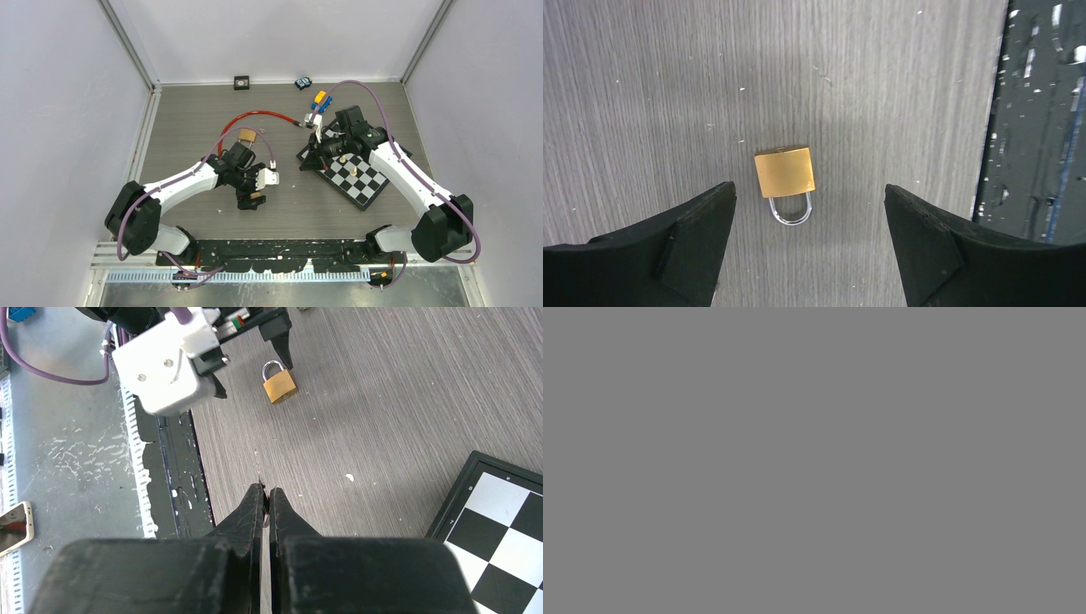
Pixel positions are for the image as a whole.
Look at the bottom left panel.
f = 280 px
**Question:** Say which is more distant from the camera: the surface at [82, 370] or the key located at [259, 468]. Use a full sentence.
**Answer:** Looking at the surface at [82, 370] and the key located at [259, 468], the one further back is the surface at [82, 370].

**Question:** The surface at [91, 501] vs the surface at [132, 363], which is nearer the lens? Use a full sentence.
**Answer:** Between the surface at [91, 501] and the surface at [132, 363], the one closer to the camera is the surface at [132, 363].

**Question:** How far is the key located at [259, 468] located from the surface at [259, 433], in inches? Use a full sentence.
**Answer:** The Euclidean distance from the key located at [259, 468] to the surface at [259, 433] measures 2 in.

